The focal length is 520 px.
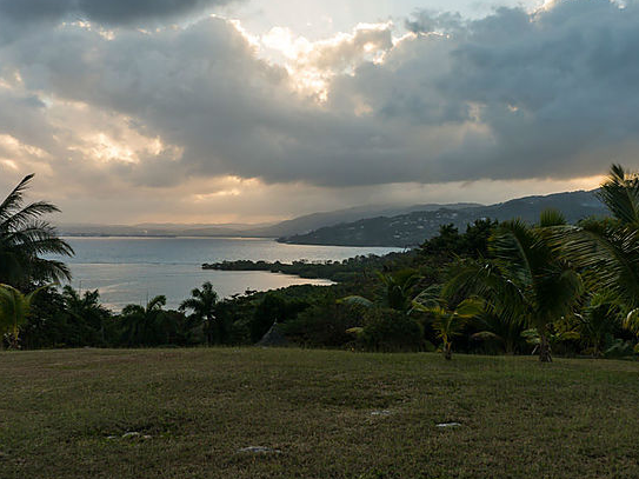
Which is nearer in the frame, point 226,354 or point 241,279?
point 226,354

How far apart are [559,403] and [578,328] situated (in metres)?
7.49

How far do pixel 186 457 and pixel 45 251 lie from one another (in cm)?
1545

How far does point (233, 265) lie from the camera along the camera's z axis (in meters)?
78.8

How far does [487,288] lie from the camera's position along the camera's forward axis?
10.1m

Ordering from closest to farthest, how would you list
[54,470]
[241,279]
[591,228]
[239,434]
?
1. [54,470]
2. [239,434]
3. [591,228]
4. [241,279]

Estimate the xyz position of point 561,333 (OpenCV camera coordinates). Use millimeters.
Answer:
(5893, 2285, 12097)

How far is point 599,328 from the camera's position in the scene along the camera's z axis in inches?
482

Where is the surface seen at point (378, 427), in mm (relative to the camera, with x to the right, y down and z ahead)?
(594, 1840, 5078)

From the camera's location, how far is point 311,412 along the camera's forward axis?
5.78 m

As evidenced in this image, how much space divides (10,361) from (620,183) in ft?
37.0

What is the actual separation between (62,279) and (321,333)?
30.6ft

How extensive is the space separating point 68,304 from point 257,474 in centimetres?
2585

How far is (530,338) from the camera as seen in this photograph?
13.3 metres

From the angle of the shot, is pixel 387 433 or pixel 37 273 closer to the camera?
pixel 387 433

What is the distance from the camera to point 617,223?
319 inches

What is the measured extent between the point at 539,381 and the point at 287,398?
3591mm

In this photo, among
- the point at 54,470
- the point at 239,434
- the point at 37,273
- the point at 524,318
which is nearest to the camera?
the point at 54,470

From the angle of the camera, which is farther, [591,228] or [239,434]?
[591,228]

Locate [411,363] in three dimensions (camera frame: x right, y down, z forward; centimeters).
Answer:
(169, 223, 927)

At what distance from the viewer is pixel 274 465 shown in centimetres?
412

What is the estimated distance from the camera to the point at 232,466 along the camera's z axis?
13.6 feet

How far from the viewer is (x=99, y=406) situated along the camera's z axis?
613cm
